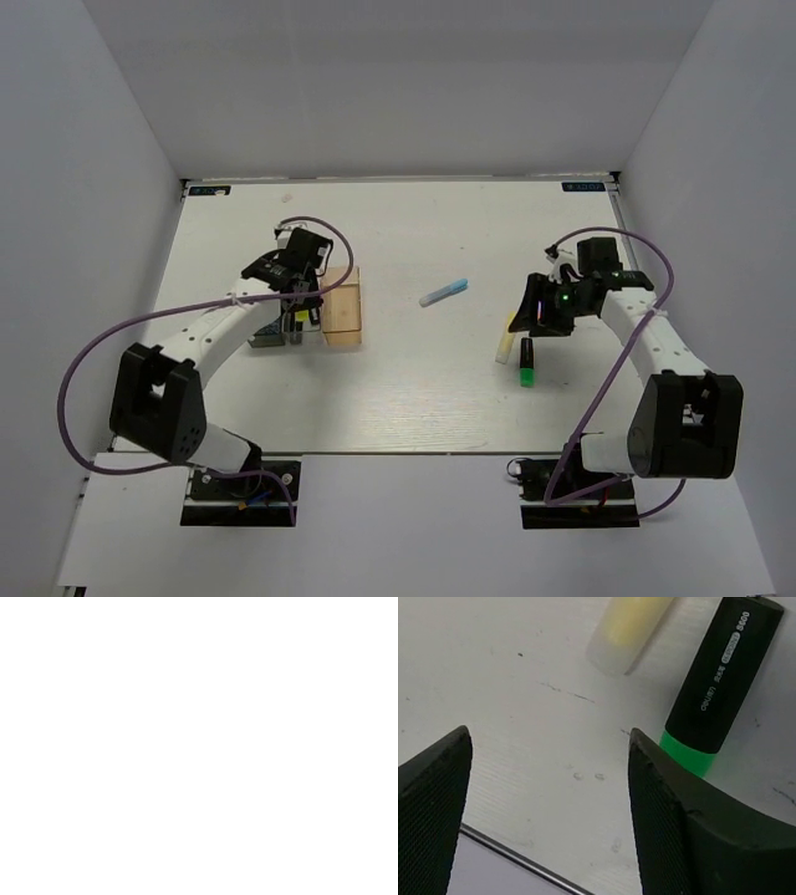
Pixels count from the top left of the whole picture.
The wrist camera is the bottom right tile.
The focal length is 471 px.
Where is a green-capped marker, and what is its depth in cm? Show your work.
Location: (727, 671)
Edges: (690, 668), (746, 693)
Apparent size = √((746 - 690)² + (693 - 668)²) = 61 px
Real size ≈ 2.5 cm
Distance = focal length · real size / apparent size = 471 · 2.5 / 61 = 19.3 cm
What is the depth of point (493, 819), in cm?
35.3
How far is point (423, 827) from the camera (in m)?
0.099
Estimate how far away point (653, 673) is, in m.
0.229
